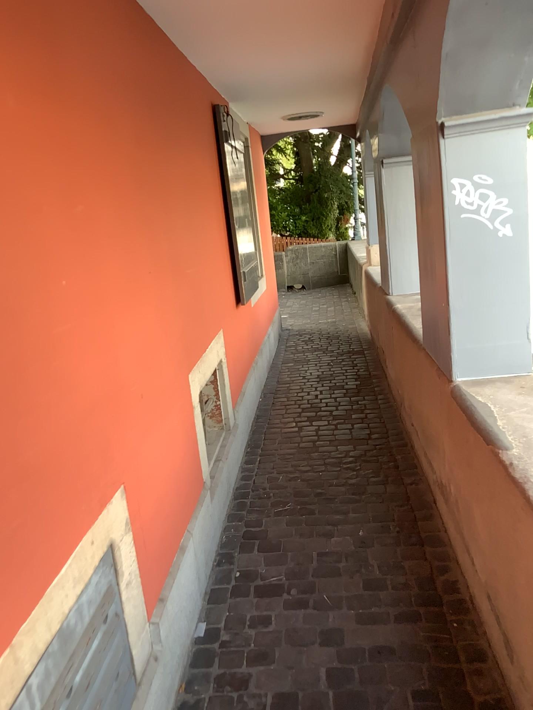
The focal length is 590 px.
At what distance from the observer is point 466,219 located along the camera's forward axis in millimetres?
2082

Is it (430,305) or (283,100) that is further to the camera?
(283,100)

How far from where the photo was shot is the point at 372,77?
152 inches

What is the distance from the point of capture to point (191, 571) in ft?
7.11

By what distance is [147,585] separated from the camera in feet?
5.68

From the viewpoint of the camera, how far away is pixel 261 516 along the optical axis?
2.83 meters

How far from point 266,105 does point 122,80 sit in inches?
113

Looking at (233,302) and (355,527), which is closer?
(355,527)

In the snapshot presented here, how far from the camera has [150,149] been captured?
86.1 inches

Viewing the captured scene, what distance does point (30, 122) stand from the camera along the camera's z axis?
1247 millimetres

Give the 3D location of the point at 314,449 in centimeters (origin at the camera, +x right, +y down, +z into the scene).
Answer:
(27, 57, 352)

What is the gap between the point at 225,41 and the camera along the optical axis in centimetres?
277

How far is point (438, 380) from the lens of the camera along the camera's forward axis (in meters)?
2.39

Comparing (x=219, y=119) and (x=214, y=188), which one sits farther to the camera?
(x=219, y=119)

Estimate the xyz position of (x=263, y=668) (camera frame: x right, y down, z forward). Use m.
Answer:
(-0.01, 1.01, 1.90)

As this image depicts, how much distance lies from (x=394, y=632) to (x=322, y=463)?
1381 millimetres

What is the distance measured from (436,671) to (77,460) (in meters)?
1.28

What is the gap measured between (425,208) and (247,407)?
2421mm

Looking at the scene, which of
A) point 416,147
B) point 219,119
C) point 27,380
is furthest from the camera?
point 219,119

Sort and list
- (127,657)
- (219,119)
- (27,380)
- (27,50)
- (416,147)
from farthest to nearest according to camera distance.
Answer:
(219,119)
(416,147)
(127,657)
(27,50)
(27,380)

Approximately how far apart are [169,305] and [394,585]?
137 cm

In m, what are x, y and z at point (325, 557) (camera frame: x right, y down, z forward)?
(0.24, 0.85, 2.44)

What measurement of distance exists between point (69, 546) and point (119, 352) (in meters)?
0.58
